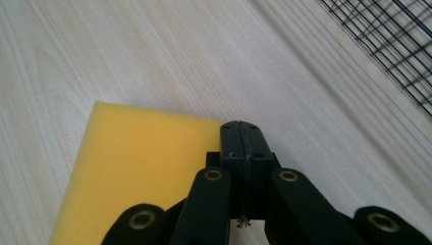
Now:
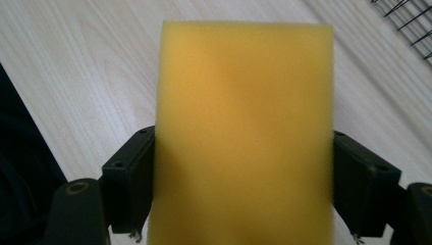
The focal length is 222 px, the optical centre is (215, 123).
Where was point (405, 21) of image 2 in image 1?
[394, 62]
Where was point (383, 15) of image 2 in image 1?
[370, 54]
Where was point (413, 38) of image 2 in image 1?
[404, 80]
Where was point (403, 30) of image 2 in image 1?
[394, 71]
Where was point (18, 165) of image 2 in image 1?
out of view
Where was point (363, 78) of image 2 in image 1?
[348, 124]
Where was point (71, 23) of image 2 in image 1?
[26, 51]
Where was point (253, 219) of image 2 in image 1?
out of view
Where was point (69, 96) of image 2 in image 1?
[10, 132]
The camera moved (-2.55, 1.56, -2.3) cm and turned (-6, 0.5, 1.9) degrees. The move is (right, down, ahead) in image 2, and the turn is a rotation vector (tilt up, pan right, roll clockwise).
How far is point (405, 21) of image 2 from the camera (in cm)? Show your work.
Same point in image 1: (394, 62)
Lens distortion: small
Without the rotation = (394, 62) rotated by (6, -0.5, -1.9) degrees = (395, 31)
Parallax in x = 395 - 405 = -10 px
Pixels from centre = 395 - 215 = 180 px
Depth = (focal length * move right - pixels from centre * move ahead) / parallax = (222 * (-2.55) - 180 * (-2.3)) / (-10) = (-566.1 - (-414)) / (-10) = -152.1 / (-10) = 15.2 cm
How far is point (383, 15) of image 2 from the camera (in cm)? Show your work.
Same point in image 1: (370, 54)
Lens distortion: small
Without the rotation = (370, 54) rotated by (6, -0.5, -1.9) degrees = (370, 23)
Parallax in x = 370 - 383 = -13 px
Pixels from centre = 370 - 215 = 155 px
Depth = (focal length * move right - pixels from centre * move ahead) / parallax = (222 * (-2.55) - 155 * (-2.3)) / (-13) = (-566.1 - (-356.5)) / (-13) = -209.6 / (-13) = 16.1 cm
